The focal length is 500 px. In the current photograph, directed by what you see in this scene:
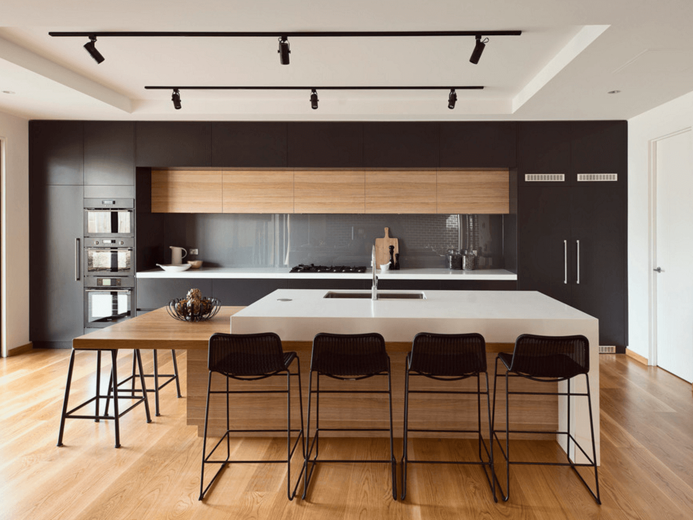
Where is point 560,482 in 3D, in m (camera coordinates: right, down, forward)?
(1.16, 1.21, 2.77)

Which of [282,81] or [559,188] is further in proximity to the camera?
[559,188]

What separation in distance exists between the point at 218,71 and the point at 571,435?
12.8ft

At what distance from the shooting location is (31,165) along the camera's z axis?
18.6 feet

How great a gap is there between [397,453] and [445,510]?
0.67 m

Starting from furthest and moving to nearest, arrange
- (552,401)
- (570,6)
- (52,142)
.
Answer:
(52,142)
(552,401)
(570,6)

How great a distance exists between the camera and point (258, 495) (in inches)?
103

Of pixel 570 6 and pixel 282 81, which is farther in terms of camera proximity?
pixel 282 81

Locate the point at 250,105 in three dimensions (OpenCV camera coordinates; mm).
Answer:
(-1023, -1649, 5348)

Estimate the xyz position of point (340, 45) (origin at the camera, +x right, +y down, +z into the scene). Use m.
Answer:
(-0.05, -1.61, 3.79)

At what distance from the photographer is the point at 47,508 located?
2430 mm

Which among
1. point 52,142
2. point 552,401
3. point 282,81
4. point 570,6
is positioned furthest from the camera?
point 52,142

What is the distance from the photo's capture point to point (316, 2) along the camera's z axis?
2.71m

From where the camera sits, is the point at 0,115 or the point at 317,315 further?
the point at 0,115

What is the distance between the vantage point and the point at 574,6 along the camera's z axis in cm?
278

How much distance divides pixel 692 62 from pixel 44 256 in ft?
21.3

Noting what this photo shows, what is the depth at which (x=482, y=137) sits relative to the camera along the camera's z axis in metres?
5.67

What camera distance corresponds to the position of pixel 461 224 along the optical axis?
6.35 meters

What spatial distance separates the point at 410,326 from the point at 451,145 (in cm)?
326

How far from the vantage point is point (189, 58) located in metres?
4.06

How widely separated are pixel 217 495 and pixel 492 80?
4086 mm

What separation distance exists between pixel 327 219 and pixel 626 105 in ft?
11.3

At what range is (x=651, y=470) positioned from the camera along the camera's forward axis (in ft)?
9.56
